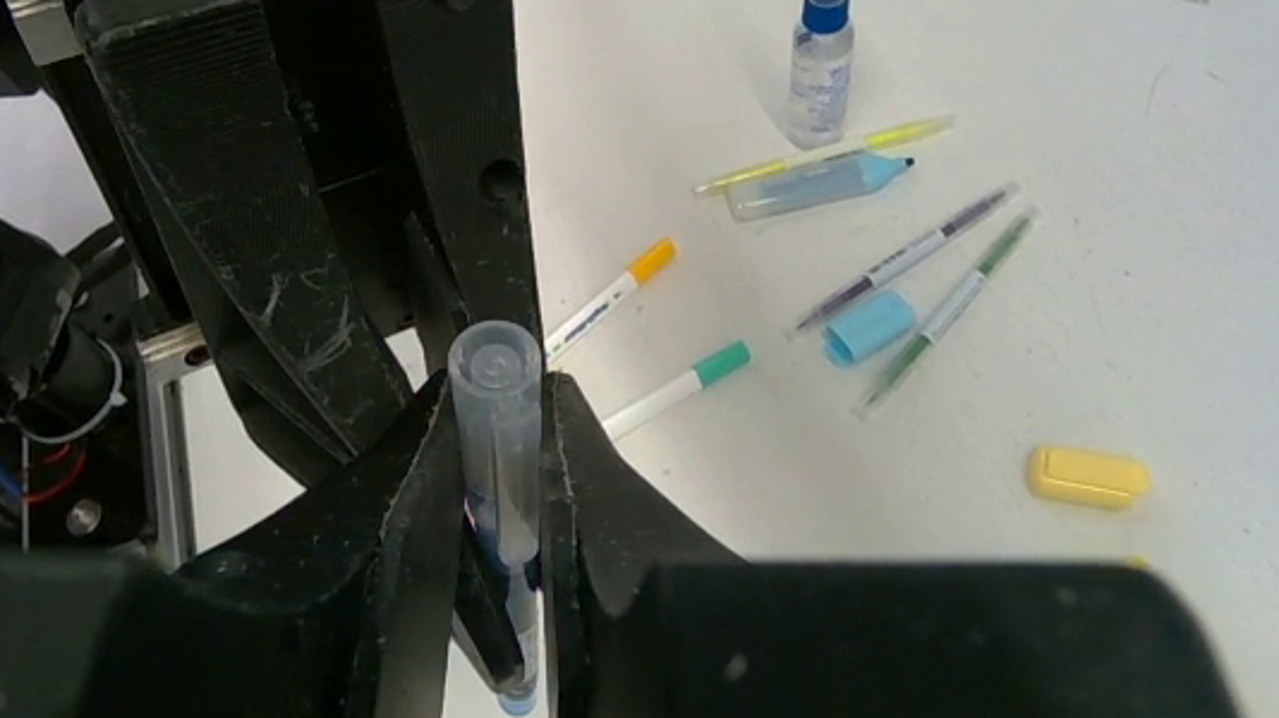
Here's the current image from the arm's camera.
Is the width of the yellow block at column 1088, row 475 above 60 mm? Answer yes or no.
no
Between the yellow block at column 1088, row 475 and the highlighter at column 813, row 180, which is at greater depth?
the highlighter
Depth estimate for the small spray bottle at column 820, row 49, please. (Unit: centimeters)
48.4 cm
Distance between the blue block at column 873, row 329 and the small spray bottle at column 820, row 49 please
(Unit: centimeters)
14.7 cm
